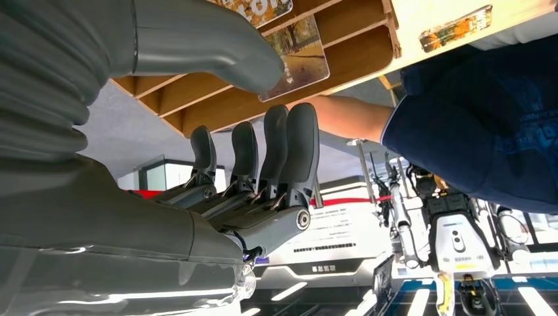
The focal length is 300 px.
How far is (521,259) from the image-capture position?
67.05 inches

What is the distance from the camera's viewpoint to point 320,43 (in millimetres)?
187

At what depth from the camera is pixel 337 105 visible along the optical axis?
0.590 metres

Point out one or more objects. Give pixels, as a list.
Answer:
- card [299,56]

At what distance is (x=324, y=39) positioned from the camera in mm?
188

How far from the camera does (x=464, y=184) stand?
56.9cm

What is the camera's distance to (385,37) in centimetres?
19.7

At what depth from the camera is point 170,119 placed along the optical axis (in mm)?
263

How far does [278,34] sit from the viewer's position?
193 millimetres
